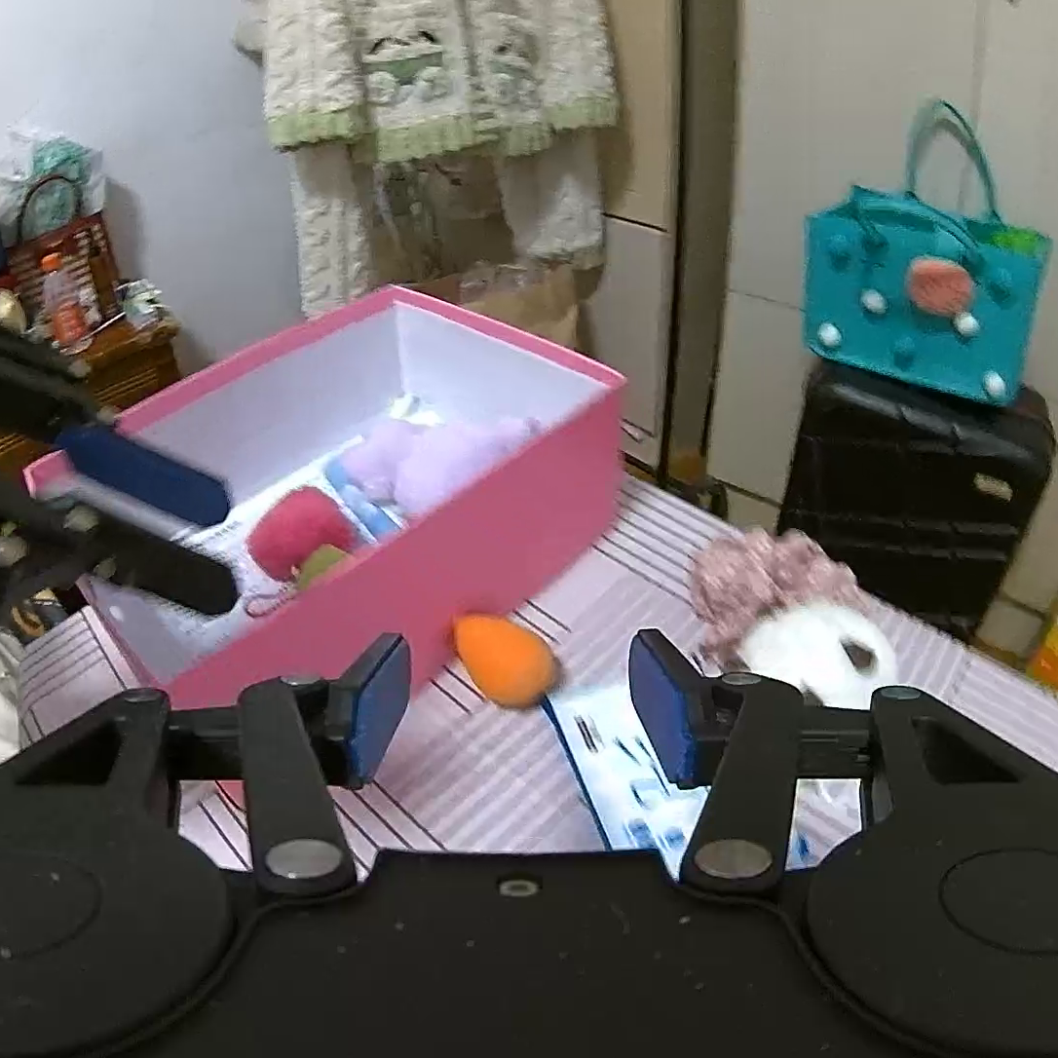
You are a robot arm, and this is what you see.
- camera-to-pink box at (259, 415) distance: 18.2 inches
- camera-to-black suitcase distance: 32.8 inches
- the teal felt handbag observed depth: 28.7 inches
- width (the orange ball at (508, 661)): 1.5 inches
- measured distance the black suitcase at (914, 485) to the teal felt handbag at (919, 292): 9.8 inches
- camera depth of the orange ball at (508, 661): 13.5 inches
